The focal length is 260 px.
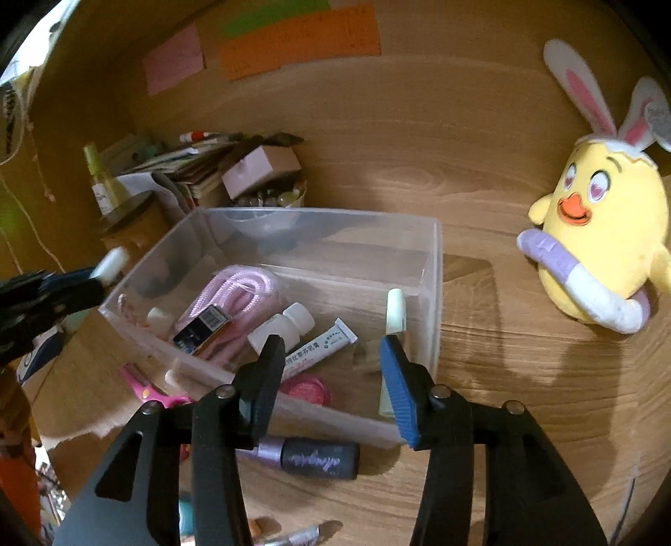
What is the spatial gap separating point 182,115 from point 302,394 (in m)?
0.426

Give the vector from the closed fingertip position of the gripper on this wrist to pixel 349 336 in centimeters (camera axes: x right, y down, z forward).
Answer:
(1.4, 0.8, 6.5)

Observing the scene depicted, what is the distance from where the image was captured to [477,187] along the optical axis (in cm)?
25.9

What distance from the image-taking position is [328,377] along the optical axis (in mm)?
180

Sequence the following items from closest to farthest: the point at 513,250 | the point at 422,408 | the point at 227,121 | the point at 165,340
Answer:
1. the point at 422,408
2. the point at 165,340
3. the point at 513,250
4. the point at 227,121

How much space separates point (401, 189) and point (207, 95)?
0.307 m

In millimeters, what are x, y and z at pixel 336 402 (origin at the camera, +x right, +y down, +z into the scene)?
(4, 87, 166)

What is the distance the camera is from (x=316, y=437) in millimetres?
151

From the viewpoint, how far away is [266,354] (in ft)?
0.327

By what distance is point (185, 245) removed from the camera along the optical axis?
0.252 meters

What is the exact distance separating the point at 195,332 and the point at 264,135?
0.264 metres

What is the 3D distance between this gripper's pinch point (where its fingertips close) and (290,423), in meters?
0.078

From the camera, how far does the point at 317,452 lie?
122 mm

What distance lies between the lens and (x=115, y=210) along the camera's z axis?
0.788 feet

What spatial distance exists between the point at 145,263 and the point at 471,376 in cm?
30.1

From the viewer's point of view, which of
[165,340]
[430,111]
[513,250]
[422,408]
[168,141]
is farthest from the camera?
[168,141]

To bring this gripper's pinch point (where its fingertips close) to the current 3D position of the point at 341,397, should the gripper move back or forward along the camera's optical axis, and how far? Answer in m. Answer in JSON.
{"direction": "forward", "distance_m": 0.039}

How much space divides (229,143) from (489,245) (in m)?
0.343

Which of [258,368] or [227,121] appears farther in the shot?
[227,121]

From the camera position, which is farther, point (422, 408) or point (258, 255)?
point (258, 255)

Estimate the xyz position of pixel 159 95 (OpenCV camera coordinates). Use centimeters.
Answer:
(-28.9, -30.7, 28.1)

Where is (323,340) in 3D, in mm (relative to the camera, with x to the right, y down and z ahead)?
(-6, 47, 191)

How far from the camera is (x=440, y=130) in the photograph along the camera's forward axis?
9.11 inches

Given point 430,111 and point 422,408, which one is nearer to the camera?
point 422,408

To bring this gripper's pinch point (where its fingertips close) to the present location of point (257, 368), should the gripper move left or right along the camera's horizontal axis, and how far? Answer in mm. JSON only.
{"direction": "left", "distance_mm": 28}

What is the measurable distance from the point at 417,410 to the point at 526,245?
20.5 centimetres

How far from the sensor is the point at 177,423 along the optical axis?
6.4cm
